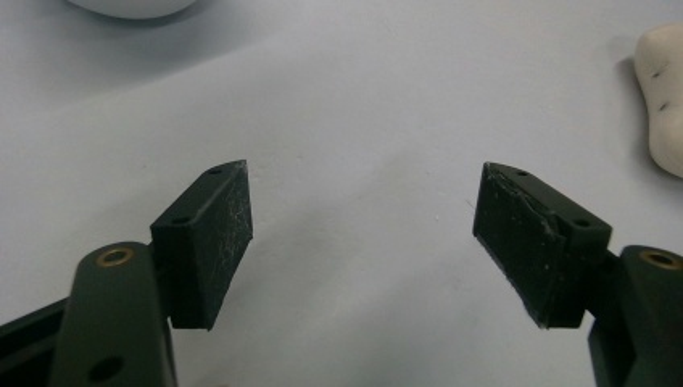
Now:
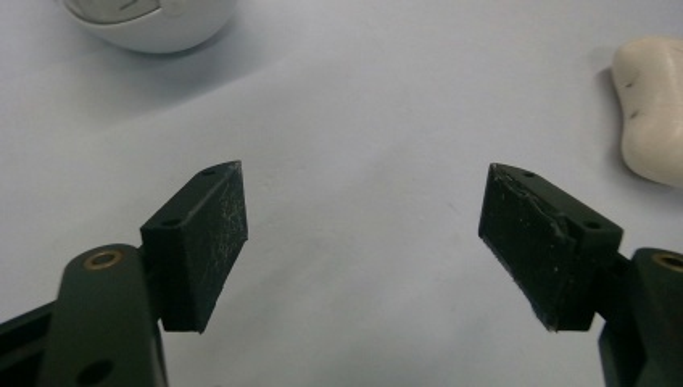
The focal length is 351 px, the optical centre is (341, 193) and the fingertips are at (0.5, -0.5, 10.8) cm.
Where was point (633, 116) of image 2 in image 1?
[663, 109]
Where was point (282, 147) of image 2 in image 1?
[277, 133]
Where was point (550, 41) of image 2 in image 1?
[566, 27]
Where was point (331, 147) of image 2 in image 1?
[332, 135]
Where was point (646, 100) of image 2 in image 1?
[677, 90]
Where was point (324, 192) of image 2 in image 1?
[325, 186]
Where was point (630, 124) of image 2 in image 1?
[659, 117]
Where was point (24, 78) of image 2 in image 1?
out of view
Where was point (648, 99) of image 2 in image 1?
[678, 89]
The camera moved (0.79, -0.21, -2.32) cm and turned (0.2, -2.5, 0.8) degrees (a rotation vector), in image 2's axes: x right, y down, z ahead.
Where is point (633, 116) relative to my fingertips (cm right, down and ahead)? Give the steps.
In image 1: (663, 109)
Lens distortion: small
With the camera's turn undone = (663, 109) rotated by (-0.2, 2.5, -0.8) degrees = (691, 102)
Disparity in x = 691 - 633 = 58 px
Pixels from centre = 691 - 341 = 350 px
Depth = (focal length · move right - pixels from centre · move ahead) / disparity = (351 · 0.79 - 350 · (-2.32)) / 58 = (277.29 - (-812)) / 58 = 1089.29 / 58 = 18.8 cm
Right of the camera ≈ 15.8 cm
Down from the camera ≈ -4.2 cm
From the fingertips = (right, down, depth) - fingertips = (15.8, -4.2, 18.8) - (0.5, -0.5, 10.8) = (15.3, -3.7, 8.0) cm
Would the fingertips close on that exact spot? no
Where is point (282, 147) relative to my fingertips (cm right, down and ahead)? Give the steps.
In image 1: (277, 133)
Lens distortion: small
With the camera's turn undone = (277, 133) rotated by (-0.2, 2.5, -0.8) degrees = (292, 135)
Disparity in y = 135 - 147 = -12 px
Pixels from centre = 135 - 193 = -58 px
Depth = (focal length · move down - pixels from centre · move ahead) / disparity = (351 · (-0.21) - (-58) · (-2.32)) / (-12) = (-73.71 - 134.56) / (-12) = -208.27 / (-12) = 17.4 cm
Right of the camera = (x - centre x) · depth / focal length = (282 - 341) · 17.4 / 351 = -2.9 cm
Down from the camera = (y - centre y) · depth / focal length = (147 - 193) · 17.4 / 351 = -2.3 cm
From the fingertips = (right, down, depth) - fingertips = (-2.9, -2.3, 17.4) - (0.5, -0.5, 10.8) = (-3.4, -1.8, 6.6) cm
Would the fingertips close on that exact spot? no
